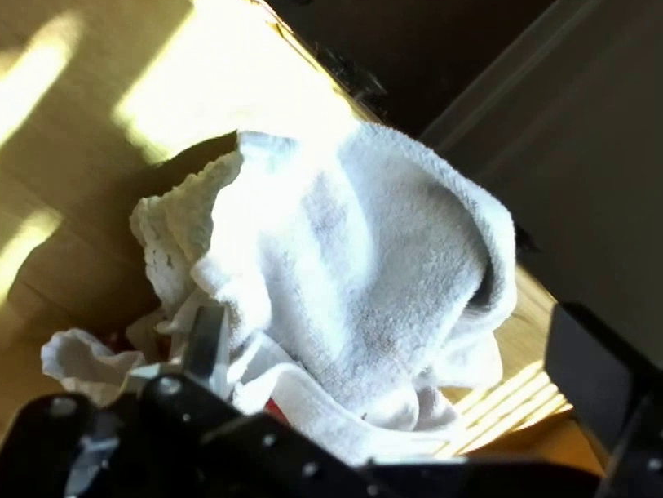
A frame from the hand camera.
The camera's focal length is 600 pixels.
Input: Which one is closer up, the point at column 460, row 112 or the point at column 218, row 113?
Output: the point at column 218, row 113
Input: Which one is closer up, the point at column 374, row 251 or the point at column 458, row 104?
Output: the point at column 374, row 251
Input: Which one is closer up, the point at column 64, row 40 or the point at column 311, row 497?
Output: the point at column 311, row 497
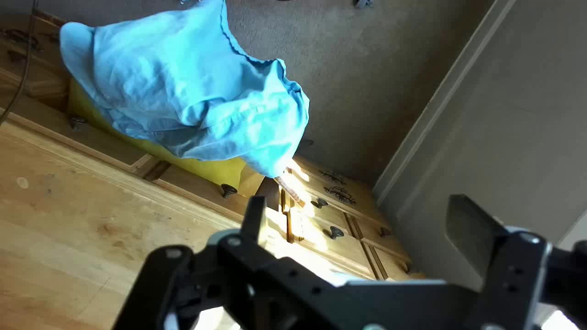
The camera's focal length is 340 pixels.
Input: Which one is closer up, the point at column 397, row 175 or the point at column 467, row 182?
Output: the point at column 467, row 182
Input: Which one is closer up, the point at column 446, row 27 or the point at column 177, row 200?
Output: the point at column 177, row 200
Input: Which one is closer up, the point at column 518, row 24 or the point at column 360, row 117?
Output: the point at column 518, row 24
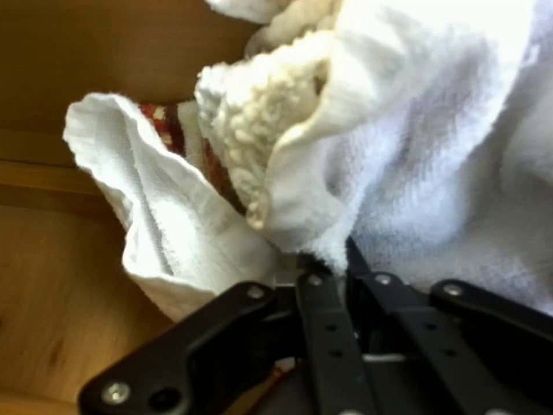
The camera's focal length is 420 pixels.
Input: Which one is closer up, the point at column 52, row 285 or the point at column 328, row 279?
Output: the point at column 328, row 279
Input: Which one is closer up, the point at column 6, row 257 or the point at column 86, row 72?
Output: the point at column 86, row 72
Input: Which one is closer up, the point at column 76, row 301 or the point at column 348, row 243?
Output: the point at column 348, row 243
